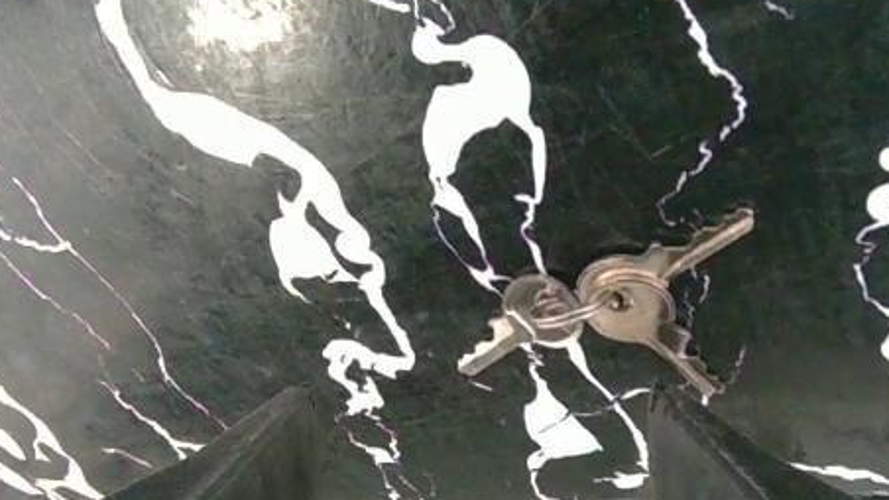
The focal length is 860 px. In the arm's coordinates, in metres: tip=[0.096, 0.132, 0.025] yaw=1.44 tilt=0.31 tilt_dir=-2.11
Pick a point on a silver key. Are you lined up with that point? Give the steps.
Silver key: pixel (541, 298)
Spot straight below the gripper: (503, 347)
Error right in the image ~ 0.007 m
Error up in the image ~ 0.014 m
Image right, in the arm's axes = (cos(yaw), sin(yaw)) = (cos(1.44), sin(1.44)) = (0.130, 0.991)
Image up, in the arm's axes = (-sin(yaw), cos(yaw)) = (-0.991, 0.130)
Move = error right * image right + error up * image up = 0.007 * (0.130, 0.991) + 0.014 * (-0.991, 0.130) = (-0.013, 0.009) m
Goal = tip + move = (0.096, 0.132) + (-0.013, 0.009) = (0.083, 0.141) m
Length of the move = sqrt((-0.013)**2 + 0.009**2) = 0.016 m
Lined up (within 0.02 m)? 0.016 < 0.02, so yes
